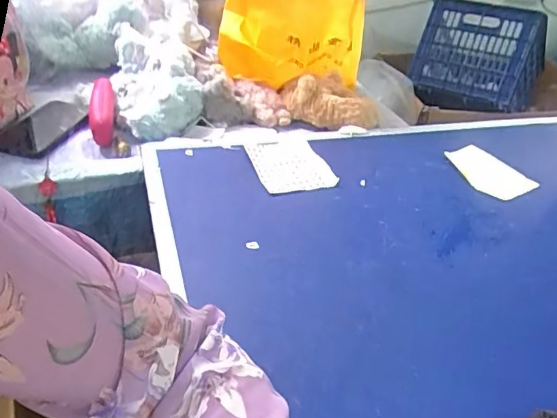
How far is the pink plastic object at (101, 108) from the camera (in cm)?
76.7
